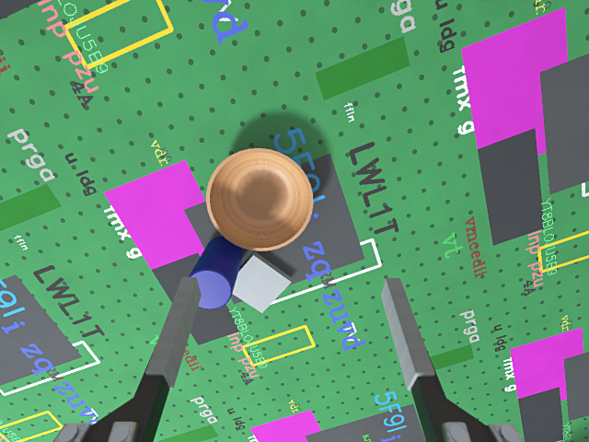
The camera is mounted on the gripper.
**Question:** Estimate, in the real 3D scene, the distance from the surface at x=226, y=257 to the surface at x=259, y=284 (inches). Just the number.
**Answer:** 2.4

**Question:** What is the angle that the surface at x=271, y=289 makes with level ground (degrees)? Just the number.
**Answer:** 0

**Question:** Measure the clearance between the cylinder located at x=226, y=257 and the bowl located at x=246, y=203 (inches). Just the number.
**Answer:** 0.3

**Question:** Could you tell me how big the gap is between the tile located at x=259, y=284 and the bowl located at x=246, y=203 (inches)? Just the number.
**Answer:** 0.7

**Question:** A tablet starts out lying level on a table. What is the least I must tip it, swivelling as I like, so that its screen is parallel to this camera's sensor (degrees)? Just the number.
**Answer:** 20

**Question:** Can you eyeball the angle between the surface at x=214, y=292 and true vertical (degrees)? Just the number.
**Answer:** 90

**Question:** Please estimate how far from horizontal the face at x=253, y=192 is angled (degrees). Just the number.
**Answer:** 0

